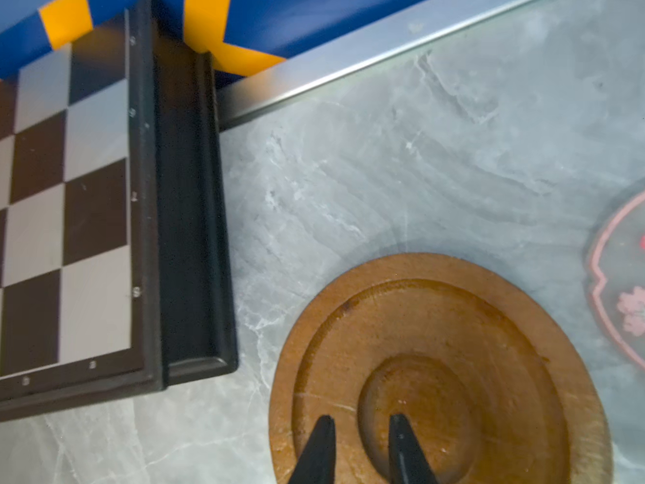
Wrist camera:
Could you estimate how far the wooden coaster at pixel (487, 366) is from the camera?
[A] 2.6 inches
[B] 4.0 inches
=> B
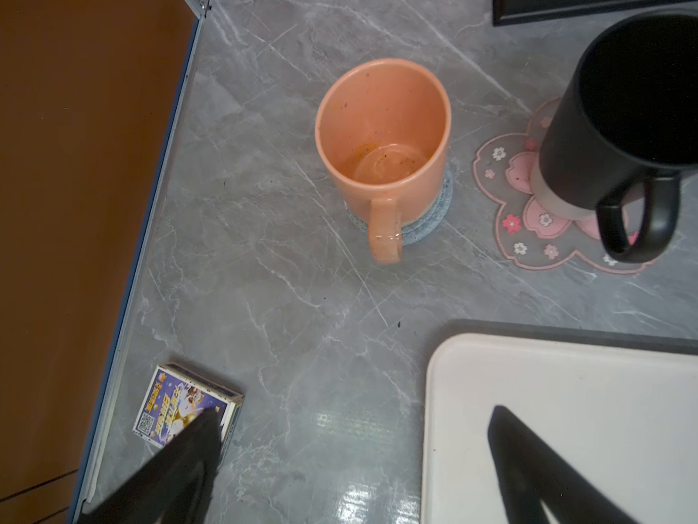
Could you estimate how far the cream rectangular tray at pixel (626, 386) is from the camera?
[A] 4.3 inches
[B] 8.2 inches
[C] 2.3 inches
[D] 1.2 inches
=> B
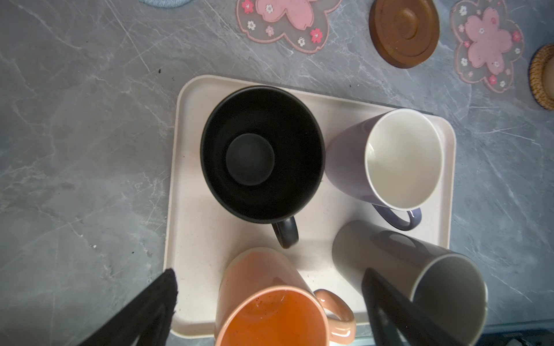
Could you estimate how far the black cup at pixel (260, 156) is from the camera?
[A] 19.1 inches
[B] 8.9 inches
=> B
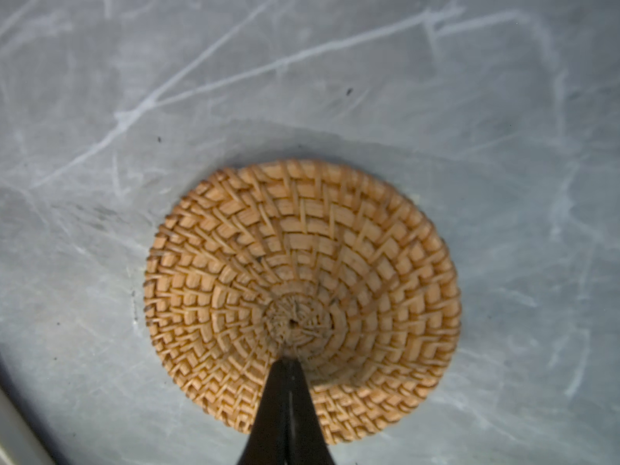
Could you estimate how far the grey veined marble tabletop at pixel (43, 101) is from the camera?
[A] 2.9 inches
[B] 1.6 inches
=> A
